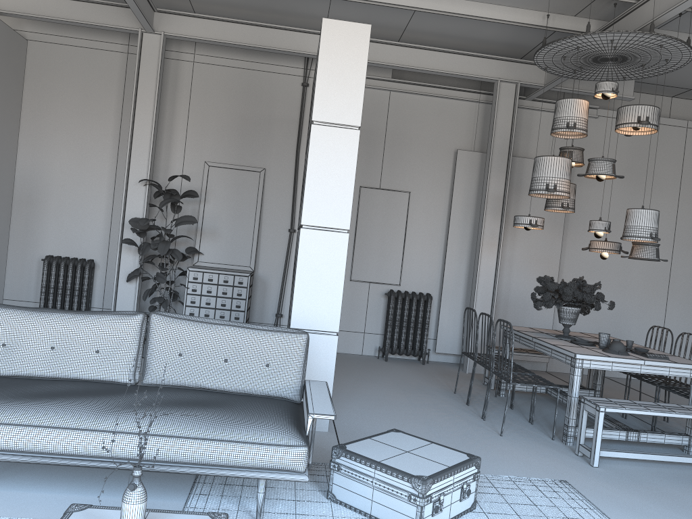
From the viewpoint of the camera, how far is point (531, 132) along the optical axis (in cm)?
859

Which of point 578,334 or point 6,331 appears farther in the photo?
point 578,334

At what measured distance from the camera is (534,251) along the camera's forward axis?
27.8 ft

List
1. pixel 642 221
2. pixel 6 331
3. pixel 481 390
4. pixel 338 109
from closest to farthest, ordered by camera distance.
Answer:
pixel 6 331 < pixel 338 109 < pixel 642 221 < pixel 481 390

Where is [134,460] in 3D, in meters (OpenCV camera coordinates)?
(-1.06, 1.00, 3.00)

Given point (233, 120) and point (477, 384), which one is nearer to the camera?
point (477, 384)

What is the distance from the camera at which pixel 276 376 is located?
3.73 meters

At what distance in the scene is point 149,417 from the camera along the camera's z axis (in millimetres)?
3099

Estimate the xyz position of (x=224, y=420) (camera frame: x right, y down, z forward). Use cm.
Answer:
(-65, 86, 318)

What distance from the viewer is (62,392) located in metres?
3.32

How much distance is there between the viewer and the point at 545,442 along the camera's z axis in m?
5.13

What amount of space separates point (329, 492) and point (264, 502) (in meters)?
0.38

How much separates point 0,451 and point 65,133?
6053 mm

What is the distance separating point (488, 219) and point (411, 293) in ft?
4.93

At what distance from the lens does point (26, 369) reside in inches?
140

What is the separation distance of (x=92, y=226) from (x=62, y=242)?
439 mm

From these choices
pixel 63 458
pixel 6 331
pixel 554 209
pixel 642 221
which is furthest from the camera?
pixel 554 209

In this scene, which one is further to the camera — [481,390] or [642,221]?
[481,390]

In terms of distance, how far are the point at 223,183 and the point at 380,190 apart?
2.16 metres

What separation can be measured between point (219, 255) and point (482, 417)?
4.16 m

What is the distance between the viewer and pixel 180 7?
7.69 meters

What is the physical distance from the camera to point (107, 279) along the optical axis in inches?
319

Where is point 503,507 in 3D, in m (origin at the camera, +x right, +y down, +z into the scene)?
(0.96, 1.51, 3.64)
